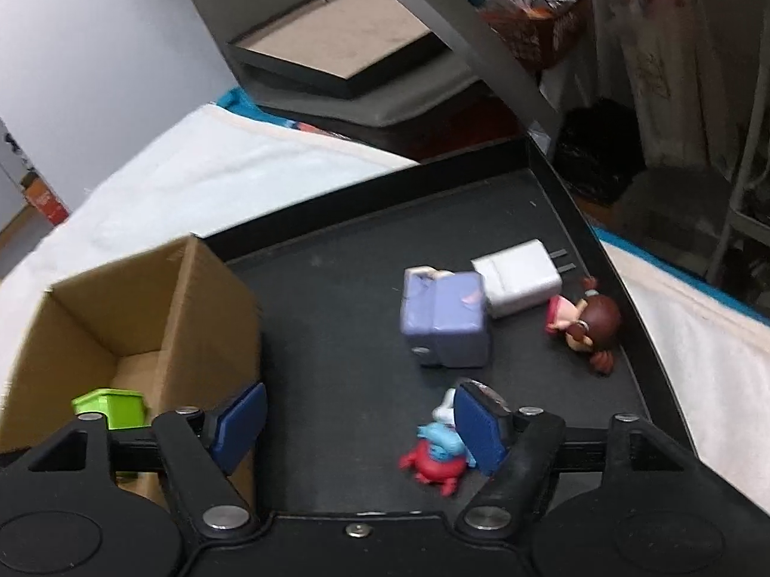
If the camera rolled a full turn around its lens axis, which side of the image would the white charger be on, right or left? Right.
If the camera turned away from the white charger by mistake, from which edge of the view would the white charger leave, left or right? Right.
If this photo were flipped top-to-bottom, on which side would the red basket at (539, 43) appear, right or left? Right.
